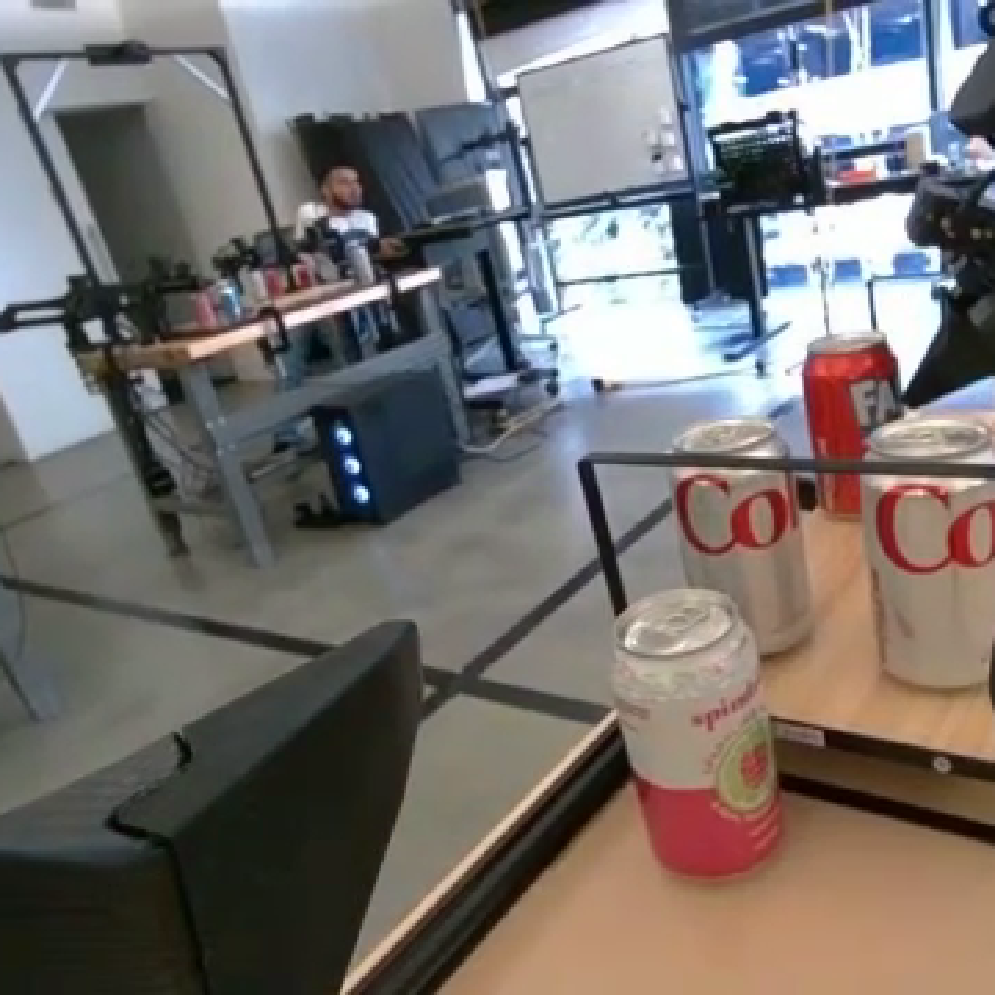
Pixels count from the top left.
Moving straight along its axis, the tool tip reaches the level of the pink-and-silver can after 21.7 centimetres.
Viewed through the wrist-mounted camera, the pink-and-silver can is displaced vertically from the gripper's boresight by 15.6 centimetres down.
